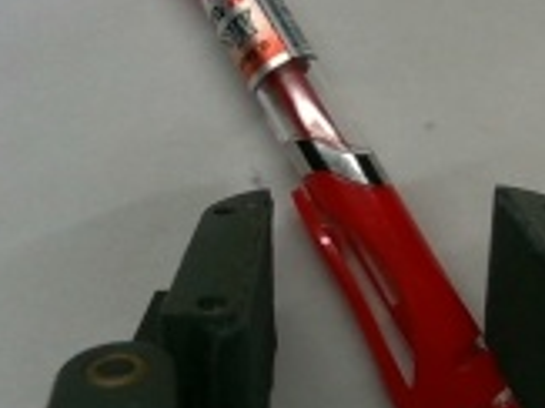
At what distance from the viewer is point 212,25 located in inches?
4.83

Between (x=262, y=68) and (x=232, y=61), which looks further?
(x=232, y=61)

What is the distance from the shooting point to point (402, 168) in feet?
0.383

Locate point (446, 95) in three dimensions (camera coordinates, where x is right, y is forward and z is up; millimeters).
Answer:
(29, 120, 18)

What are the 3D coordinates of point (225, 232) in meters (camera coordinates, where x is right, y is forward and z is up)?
(-0.005, 0.083, -0.003)

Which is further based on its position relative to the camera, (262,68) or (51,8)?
(51,8)

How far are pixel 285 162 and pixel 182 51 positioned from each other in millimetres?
26

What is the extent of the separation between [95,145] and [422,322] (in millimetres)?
59

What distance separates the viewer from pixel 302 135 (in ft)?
0.318

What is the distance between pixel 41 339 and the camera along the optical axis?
0.109 metres

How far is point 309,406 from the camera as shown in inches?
4.22

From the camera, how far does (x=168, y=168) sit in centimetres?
11.6

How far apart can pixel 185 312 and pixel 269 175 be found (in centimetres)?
5.3

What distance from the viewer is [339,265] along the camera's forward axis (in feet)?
0.317

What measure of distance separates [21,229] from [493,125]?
0.077m

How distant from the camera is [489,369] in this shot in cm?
8.8

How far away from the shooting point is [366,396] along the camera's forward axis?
4.24 inches

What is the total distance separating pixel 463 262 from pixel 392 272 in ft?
0.085

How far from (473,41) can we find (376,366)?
2.27 inches

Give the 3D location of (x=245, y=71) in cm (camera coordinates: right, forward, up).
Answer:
(-0.4, 10.3, 1.9)
